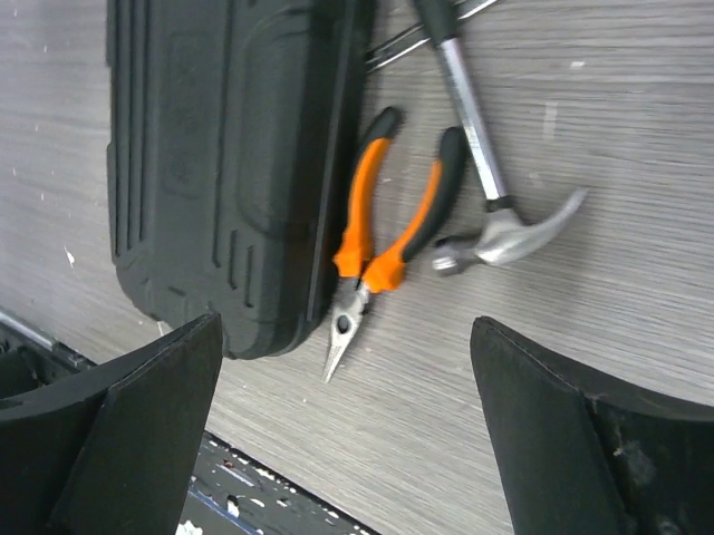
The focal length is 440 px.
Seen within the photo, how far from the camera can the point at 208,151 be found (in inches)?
8.56

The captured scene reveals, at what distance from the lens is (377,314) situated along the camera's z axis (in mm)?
262

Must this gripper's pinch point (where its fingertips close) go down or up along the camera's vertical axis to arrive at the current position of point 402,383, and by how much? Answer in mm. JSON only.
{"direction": "down", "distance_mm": 49}

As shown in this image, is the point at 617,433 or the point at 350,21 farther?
the point at 350,21

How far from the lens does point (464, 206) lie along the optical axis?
0.225 metres

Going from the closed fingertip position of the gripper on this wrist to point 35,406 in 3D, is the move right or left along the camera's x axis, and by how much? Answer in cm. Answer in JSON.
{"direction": "left", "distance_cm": 5.0}

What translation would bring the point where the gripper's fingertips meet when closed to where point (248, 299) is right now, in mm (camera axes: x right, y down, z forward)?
(-50, -4, 72)

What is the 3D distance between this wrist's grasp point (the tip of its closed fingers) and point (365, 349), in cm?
12.5

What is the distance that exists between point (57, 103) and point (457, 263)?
1.287 feet

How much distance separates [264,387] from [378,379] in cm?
9.7

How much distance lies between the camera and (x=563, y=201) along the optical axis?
20.1cm

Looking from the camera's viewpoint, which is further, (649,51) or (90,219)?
(90,219)

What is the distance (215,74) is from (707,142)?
213 mm

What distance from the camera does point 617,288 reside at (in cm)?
19.6

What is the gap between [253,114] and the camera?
0.199 metres

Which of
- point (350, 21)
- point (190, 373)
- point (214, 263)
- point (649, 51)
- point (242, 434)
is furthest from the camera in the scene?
point (242, 434)

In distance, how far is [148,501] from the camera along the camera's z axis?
0.313 feet

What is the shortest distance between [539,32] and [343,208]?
0.403 feet

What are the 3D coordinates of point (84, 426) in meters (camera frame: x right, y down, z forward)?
(-0.045, 0.026, 0.072)

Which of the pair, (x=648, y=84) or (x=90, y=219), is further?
(x=90, y=219)

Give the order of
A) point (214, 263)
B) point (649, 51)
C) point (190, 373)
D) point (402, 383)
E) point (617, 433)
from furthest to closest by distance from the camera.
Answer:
point (402, 383) > point (214, 263) > point (649, 51) > point (190, 373) > point (617, 433)

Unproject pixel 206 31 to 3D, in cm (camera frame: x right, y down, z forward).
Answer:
(-6.8, -11.4, 20.5)

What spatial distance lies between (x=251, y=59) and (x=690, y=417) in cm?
20.0

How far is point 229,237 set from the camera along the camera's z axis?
0.719 feet

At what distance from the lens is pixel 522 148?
0.206 m

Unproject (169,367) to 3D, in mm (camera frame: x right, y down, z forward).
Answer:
(-44, 23, 105)

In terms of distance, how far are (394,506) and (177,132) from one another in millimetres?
259
